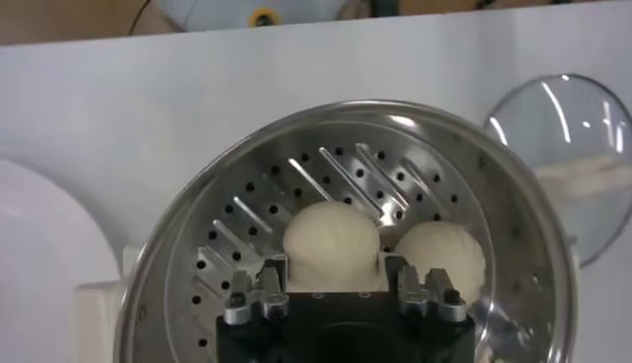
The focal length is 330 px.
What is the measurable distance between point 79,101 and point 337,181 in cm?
30.6

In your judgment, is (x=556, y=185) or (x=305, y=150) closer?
(x=305, y=150)

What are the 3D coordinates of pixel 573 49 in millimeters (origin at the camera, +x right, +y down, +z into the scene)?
(364, -194, 465)

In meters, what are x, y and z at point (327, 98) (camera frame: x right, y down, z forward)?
(0.010, -0.109, 0.408)

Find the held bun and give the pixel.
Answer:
(333, 247)

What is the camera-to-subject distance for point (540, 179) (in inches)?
16.32

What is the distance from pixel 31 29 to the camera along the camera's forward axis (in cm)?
91.5

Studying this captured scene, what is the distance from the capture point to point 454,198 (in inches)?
10.98

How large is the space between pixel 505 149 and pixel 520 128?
30.6 centimetres

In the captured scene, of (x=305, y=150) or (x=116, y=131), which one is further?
(x=116, y=131)

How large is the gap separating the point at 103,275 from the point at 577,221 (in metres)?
0.63

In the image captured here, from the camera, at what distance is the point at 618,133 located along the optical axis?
0.48 m

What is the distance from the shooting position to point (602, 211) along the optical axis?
482mm

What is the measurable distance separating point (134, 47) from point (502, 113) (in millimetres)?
470

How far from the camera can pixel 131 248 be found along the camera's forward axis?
0.25 m

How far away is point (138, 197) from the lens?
1.225ft

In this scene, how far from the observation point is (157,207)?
0.38 meters

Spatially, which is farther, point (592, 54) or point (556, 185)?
point (592, 54)
